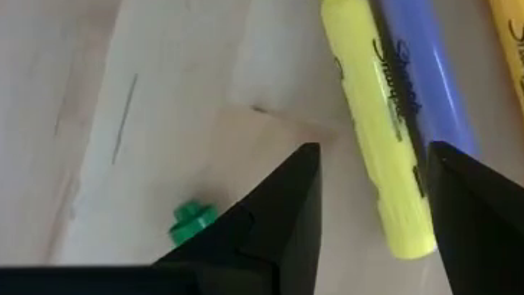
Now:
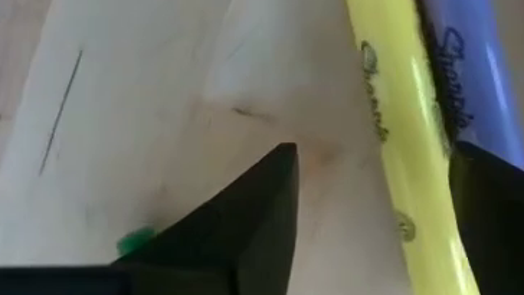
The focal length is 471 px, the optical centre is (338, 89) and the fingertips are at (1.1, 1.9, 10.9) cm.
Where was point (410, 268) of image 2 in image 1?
[384, 222]
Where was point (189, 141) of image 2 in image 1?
[221, 133]
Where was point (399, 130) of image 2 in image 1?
[368, 118]
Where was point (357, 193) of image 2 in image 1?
[344, 167]
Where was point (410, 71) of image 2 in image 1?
[374, 74]
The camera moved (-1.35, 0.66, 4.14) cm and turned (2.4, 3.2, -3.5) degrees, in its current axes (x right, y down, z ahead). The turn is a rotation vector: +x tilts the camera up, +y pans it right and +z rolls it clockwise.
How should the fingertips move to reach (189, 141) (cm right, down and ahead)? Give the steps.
Same point in image 1: (221, 133)
Lens distortion: small
Without the rotation = (221, 133) rotated by (-2.4, -3.2, 3.5) degrees = (189, 146)
Shift in y = 146 − 141 = 5 px, too small to triangulate
Depth ≈ 13.2 cm
Right of the camera = (x − centre x) × depth / focal length = (189 − 338) × 13.2 / 471 = -4.2 cm
Down from the camera = (y − centre y) × depth / focal length = (141 − 89) × 13.2 / 471 = 1.5 cm
From the fingertips = (right, down, depth) − fingertips = (-4.2, 1.5, 13.2) − (1.1, 1.9, 10.9) = (-5.3, -0.4, 2.3) cm
Between the fingers? no
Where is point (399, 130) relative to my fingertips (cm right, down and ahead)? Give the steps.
Same point in image 1: (368, 118)
Lens distortion: small
Without the rotation = (368, 118) rotated by (-2.4, -3.2, 3.5) degrees = (339, 139)
Shift in x = 339 − 399 = -60 px
Pixels from centre = 339 − 338 = 1 px
Depth = (focal length × move right − pixels from centre × move ahead) / shift = (471 × (-1.35) − 1 × 4.14) / (-60) = (-635.85 − 4.14) / (-60) = -639.99 / (-60) = 10.7 cm
Right of the camera = (x − centre x) × depth / focal length = (399 − 338) × 10.7 / 471 = 1.4 cm
Down from the camera = (y − centre y) × depth / focal length = (130 − 89) × 10.7 / 471 = 0.9 cm
From the fingertips = (right, down, depth) − fingertips = (1.4, 0.9, 10.7) − (1.1, 1.9, 10.9) = (0.3, -1.0, -0.2) cm
Between the fingers? yes
